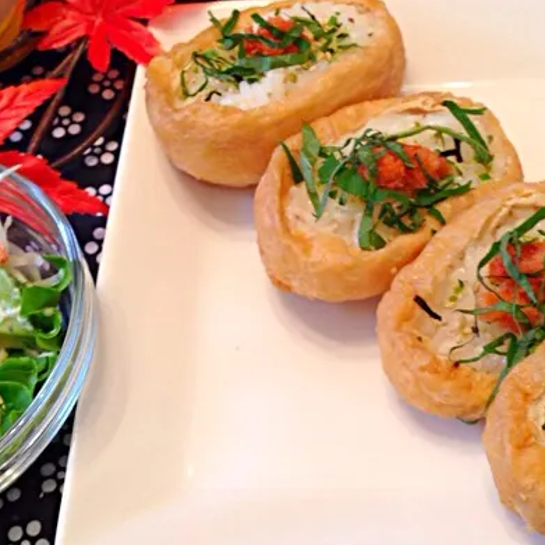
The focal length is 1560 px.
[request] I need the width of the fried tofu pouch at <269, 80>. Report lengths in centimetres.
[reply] 3.7 centimetres
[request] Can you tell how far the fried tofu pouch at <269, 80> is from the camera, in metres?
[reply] 0.427 metres
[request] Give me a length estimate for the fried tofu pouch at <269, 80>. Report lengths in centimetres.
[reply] 7.2 centimetres
